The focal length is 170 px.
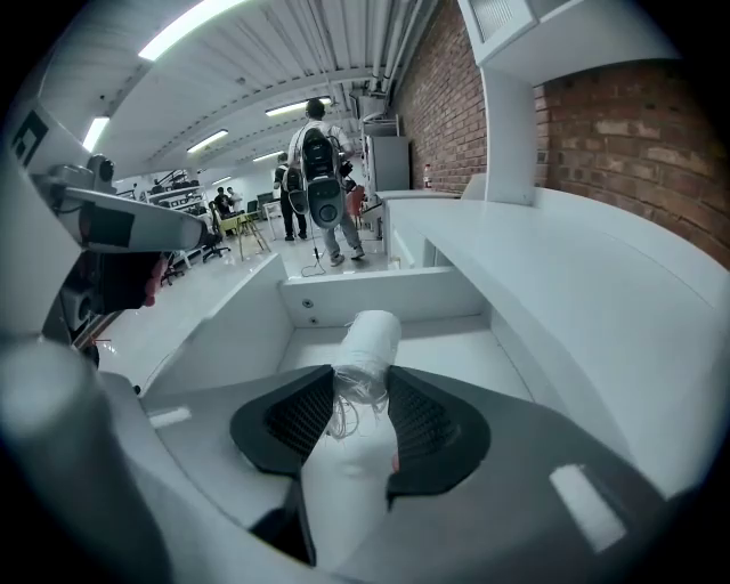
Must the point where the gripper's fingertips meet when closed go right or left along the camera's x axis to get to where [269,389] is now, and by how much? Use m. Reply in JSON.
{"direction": "left", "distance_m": 0.032}

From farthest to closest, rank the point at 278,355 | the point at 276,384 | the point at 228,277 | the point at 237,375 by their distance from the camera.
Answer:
the point at 228,277 > the point at 278,355 > the point at 237,375 > the point at 276,384

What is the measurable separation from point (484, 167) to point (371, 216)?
1.350m

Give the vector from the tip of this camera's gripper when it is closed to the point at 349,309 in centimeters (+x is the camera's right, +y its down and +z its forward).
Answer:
(-1.1, -2.0, 11.8)

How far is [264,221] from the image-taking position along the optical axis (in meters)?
4.735

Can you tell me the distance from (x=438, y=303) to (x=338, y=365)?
6.71 inches

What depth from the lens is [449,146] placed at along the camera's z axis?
111.0 centimetres

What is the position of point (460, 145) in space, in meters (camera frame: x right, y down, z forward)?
(0.721, -1.035, 0.967)

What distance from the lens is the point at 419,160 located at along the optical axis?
73.61 inches

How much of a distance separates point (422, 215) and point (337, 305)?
0.200m

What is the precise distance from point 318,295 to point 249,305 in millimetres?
84

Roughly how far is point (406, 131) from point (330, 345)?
313.5cm

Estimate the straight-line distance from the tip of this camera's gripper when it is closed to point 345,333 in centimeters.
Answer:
12.9

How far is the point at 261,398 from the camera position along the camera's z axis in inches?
2.09

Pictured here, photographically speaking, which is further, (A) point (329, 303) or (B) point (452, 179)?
(B) point (452, 179)

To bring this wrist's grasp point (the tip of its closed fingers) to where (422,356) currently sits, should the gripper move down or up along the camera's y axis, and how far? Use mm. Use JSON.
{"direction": "down", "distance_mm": 32}

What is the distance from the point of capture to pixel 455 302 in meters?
0.219

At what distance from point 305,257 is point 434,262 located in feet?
7.865

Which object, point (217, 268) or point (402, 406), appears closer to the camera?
point (402, 406)

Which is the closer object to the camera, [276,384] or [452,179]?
[276,384]

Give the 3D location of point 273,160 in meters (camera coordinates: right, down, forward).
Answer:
(-2.593, -3.597, 3.994)

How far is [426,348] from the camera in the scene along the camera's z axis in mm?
196

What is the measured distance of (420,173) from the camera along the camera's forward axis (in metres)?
1.933

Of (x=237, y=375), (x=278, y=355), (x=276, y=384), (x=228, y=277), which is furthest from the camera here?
(x=228, y=277)

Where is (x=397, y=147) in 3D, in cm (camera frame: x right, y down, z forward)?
(48.2, -191.7, 200.8)

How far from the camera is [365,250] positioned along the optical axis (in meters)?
2.343

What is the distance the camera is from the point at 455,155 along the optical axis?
1067mm
